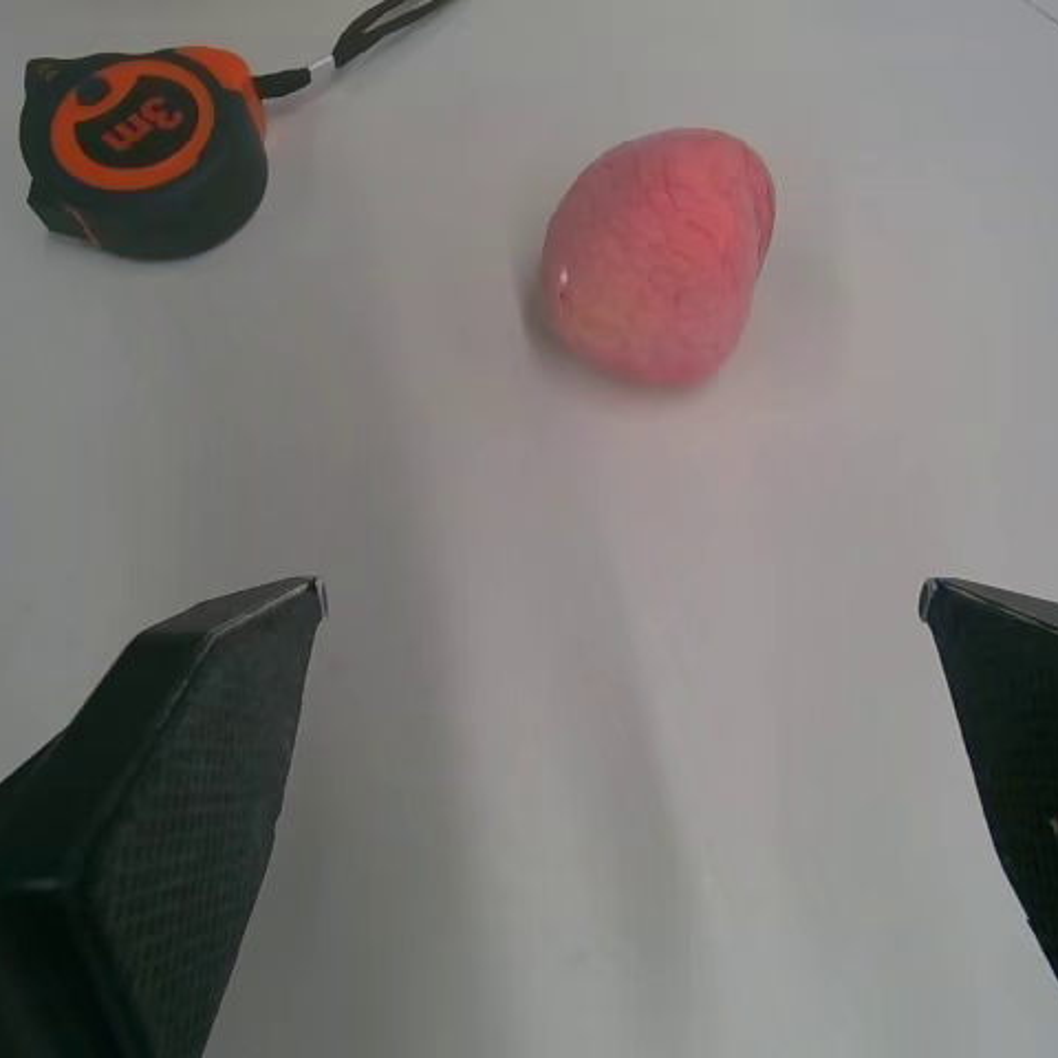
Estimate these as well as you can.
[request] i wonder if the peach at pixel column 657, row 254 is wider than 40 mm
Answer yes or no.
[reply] Yes
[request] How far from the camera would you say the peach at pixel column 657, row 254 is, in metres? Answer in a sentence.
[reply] The z-distance from the camera to the peach at pixel column 657, row 254 is 0.201 m.
